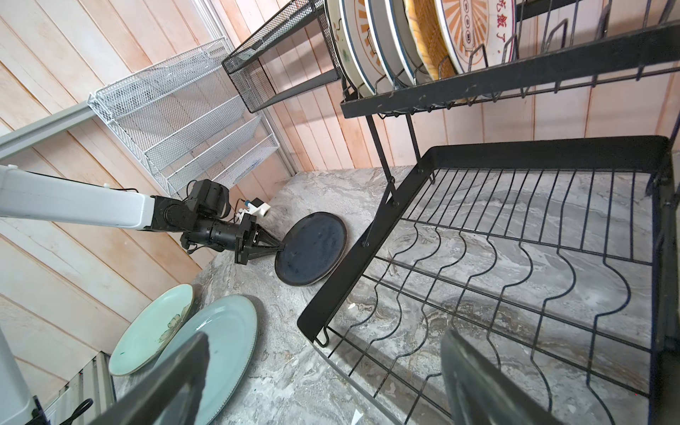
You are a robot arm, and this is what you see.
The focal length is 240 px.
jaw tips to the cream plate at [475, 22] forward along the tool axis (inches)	9
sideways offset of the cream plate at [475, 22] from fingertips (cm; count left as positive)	-16
